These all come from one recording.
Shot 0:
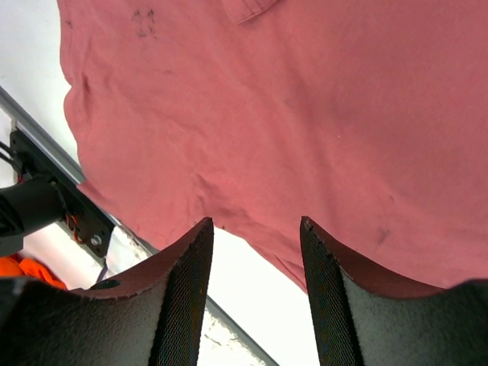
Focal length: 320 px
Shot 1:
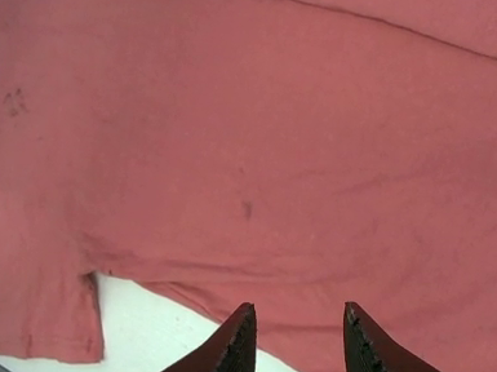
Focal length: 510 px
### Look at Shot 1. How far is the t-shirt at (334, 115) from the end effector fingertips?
around 21.5 cm

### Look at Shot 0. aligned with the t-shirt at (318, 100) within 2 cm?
nope

